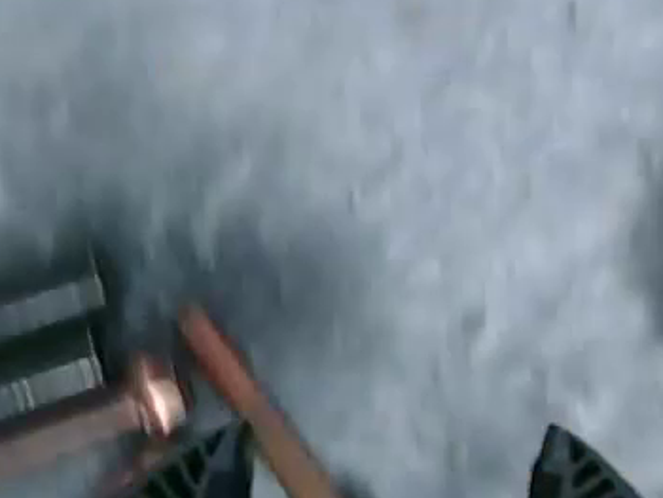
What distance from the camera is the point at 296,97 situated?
215 millimetres

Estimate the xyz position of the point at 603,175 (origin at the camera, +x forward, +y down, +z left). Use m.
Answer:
(0.206, -0.018, -0.065)

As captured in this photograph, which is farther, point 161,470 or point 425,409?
point 425,409

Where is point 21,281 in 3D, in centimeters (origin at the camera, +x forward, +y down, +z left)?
(19.9, 0.8, 7.2)

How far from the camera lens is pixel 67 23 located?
22.5 cm

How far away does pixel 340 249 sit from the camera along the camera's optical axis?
7.98 inches

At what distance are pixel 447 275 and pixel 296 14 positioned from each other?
3.12 inches

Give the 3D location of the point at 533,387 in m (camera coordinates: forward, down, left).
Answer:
(0.192, 0.031, -0.045)

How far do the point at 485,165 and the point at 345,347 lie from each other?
0.183 feet

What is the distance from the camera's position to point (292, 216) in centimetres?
20.6

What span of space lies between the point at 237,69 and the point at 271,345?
72 millimetres

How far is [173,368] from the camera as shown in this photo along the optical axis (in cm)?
18.8

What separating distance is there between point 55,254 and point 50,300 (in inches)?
0.76

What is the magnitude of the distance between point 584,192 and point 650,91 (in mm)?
32

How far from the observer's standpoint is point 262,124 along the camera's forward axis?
0.21 metres

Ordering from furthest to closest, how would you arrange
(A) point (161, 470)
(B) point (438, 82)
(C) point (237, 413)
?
(B) point (438, 82), (C) point (237, 413), (A) point (161, 470)

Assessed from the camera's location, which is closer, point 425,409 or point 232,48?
point 425,409

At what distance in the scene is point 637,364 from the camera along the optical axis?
19.3cm

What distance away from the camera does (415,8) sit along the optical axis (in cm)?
22.2

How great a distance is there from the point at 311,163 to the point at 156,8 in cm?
6.0

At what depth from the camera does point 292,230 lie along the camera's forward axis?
0.20m

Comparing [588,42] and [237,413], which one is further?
[588,42]

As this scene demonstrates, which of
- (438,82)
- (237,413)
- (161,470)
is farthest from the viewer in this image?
(438,82)
